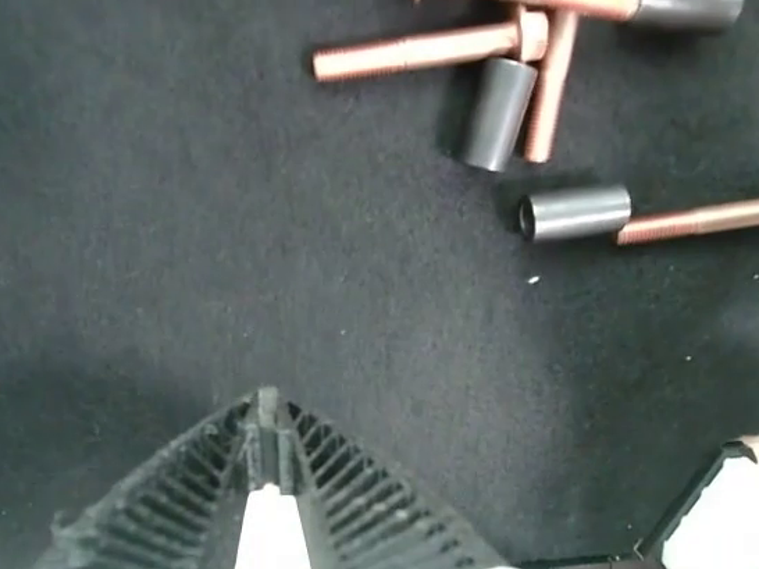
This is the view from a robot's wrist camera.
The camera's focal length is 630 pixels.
Give me the width of the short sleeve, please. Around 1.6 cm
In three-dimensional space, how far apart are the short sleeve at pixel [499, 113] and the bolt shank at pixel [551, 82]? Around 2.0 cm
